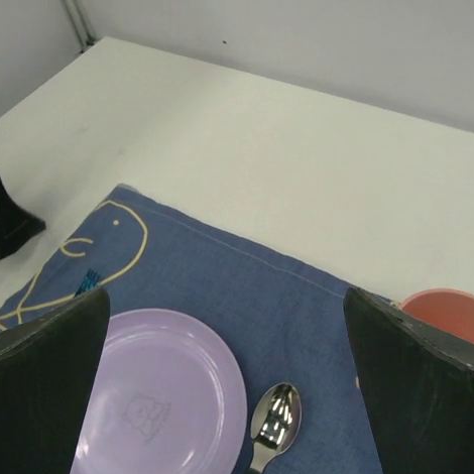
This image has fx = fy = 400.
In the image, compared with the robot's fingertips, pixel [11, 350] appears lower.
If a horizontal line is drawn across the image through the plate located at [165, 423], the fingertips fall above it.
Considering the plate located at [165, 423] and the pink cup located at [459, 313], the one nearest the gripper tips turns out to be the pink cup.
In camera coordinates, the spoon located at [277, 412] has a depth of 13.2 inches.
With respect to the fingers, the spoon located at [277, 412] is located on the right.
